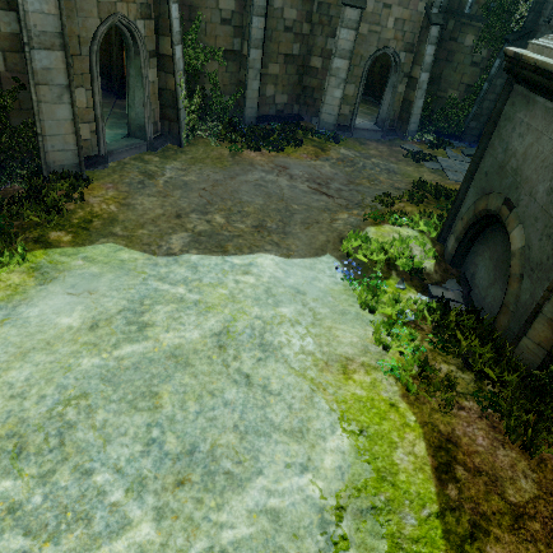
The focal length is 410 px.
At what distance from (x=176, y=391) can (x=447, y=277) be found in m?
7.08

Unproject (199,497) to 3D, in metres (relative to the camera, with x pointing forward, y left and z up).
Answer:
(5.08, 0.85, -2.47)

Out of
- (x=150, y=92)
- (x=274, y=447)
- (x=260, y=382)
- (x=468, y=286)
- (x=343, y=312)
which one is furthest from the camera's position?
(x=150, y=92)

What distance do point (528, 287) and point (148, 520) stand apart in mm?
6488

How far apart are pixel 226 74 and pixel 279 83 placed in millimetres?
2816

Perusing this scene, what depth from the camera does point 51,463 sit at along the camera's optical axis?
5.16 m

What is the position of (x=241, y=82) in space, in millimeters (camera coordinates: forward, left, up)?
(15960, 1417, 8001)

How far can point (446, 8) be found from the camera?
56.1 feet

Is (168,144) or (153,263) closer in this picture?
(153,263)

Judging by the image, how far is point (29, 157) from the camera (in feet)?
35.9

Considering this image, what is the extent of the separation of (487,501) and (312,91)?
17109 mm

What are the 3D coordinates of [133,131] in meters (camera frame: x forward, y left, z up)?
(13.33, 4.71, 4.84)

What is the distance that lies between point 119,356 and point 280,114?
48.7 feet

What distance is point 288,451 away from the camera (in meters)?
5.64

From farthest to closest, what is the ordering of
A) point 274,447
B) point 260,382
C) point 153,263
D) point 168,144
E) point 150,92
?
point 168,144
point 150,92
point 153,263
point 260,382
point 274,447

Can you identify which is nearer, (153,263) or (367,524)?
(367,524)

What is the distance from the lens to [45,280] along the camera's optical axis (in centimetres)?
798

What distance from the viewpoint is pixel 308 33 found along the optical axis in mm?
16854

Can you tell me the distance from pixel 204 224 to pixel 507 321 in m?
7.02

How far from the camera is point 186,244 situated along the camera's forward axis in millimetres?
9496

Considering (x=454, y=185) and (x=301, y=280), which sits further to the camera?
(x=454, y=185)

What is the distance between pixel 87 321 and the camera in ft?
23.1

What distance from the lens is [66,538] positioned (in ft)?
15.2
